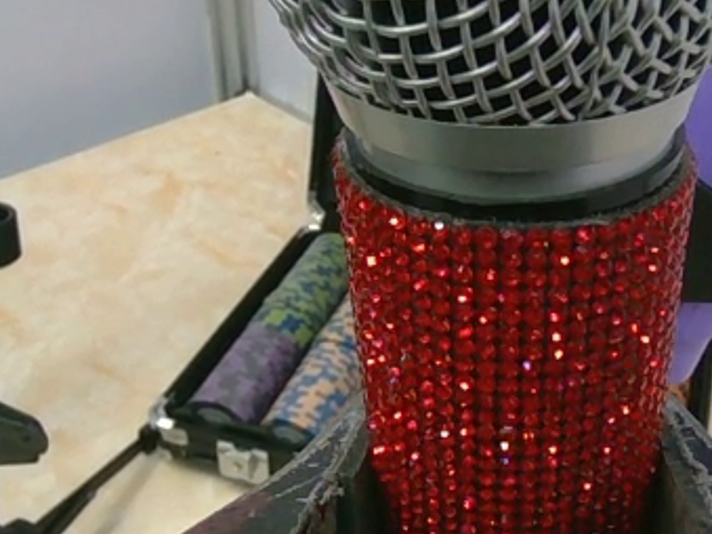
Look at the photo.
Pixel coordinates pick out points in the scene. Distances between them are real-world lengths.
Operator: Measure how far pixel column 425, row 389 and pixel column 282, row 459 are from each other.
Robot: 410 mm
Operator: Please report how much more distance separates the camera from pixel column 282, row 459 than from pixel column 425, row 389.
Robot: 398 mm
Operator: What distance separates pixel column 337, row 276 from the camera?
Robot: 610 mm
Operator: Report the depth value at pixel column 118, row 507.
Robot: 515 mm
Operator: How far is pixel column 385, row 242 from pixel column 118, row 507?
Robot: 461 mm
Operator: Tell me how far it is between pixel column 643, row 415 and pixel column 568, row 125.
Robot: 41 mm
